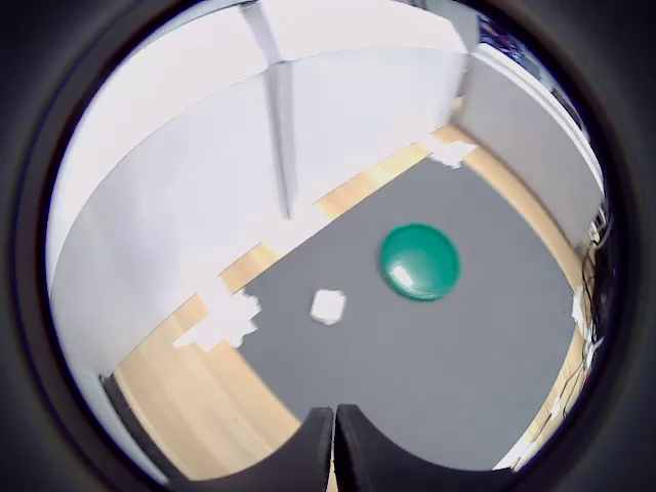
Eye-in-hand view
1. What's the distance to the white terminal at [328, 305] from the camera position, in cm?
25.1 cm
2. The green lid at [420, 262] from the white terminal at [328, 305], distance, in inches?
4.1 in
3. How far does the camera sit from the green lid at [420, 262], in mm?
281 mm
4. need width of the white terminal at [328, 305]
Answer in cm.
2.8 cm
